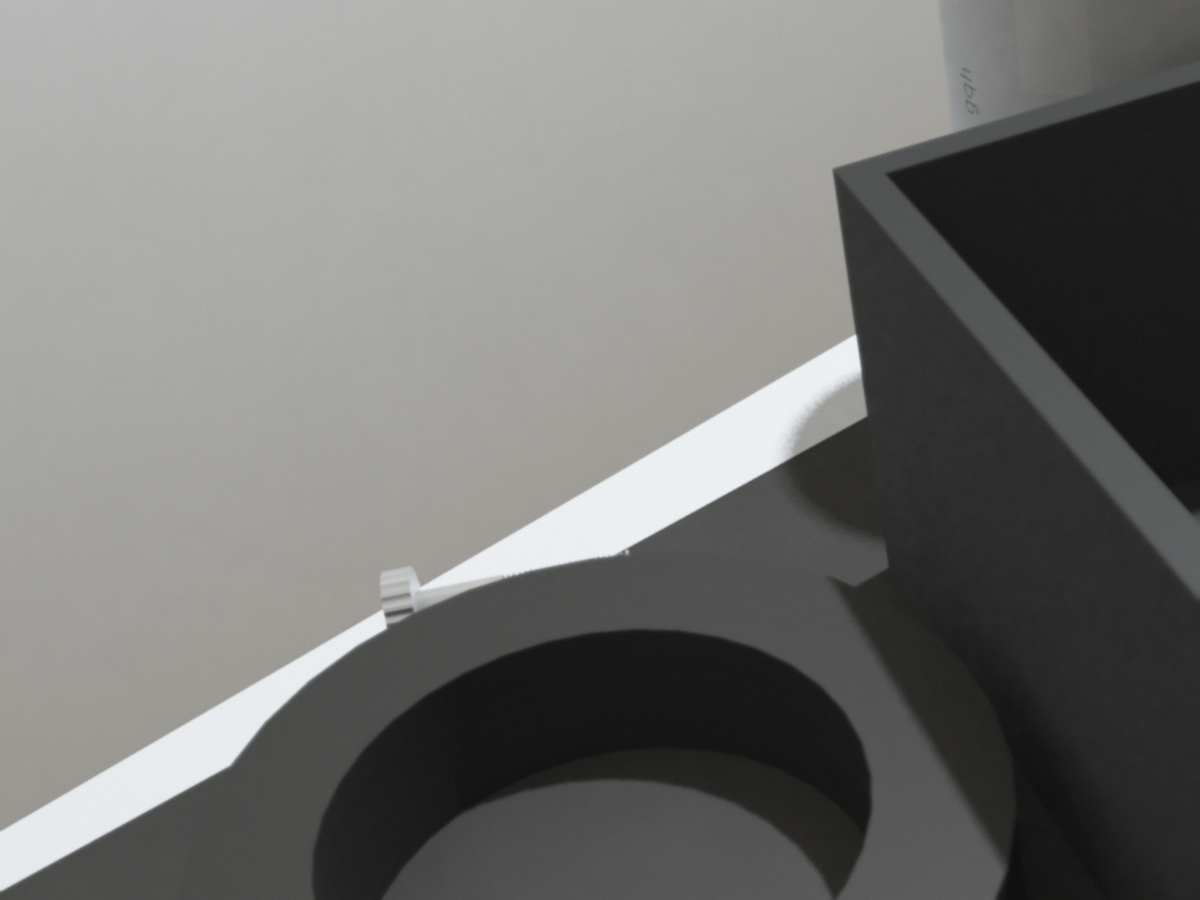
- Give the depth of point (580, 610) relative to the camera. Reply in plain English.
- Point (580, 610) sits about 12.6 inches away.
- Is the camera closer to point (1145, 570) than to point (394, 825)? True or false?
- True.
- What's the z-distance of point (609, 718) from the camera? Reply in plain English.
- Depth: 12.8 inches.
